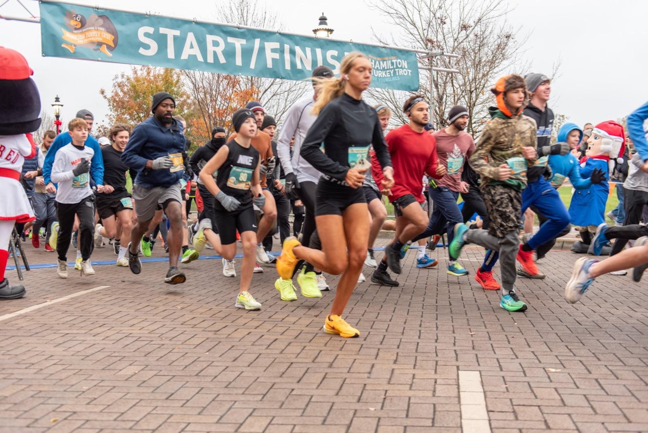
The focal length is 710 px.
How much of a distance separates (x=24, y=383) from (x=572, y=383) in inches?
131

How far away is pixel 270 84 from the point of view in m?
26.1

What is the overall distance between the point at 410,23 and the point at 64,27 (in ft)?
55.5

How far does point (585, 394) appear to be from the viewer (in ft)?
13.3

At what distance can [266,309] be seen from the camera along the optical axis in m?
6.86

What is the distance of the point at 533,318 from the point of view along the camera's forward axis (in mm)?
6367

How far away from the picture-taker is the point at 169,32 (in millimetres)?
12281

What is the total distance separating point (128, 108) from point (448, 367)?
50651 mm

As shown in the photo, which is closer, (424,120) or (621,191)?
(424,120)

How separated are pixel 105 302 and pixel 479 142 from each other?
4105 millimetres

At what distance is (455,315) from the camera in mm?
6539

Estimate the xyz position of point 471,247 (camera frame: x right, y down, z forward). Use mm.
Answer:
(2972, 616, 14195)

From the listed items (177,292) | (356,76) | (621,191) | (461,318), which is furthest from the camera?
(621,191)

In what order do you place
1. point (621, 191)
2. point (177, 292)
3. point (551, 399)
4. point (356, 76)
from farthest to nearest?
1. point (621, 191)
2. point (177, 292)
3. point (356, 76)
4. point (551, 399)

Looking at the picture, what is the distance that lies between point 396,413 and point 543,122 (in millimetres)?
5105

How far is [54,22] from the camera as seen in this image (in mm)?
11117

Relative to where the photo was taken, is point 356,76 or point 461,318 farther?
point 461,318

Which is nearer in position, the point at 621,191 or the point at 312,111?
the point at 312,111

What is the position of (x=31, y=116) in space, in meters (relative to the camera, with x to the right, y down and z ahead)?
(-3.01, -1.03, 7.26)

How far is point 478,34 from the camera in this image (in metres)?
25.0

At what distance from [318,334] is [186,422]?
222 centimetres

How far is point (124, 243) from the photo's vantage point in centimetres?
1085

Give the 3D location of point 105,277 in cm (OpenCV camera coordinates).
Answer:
(-289, 81, 930)
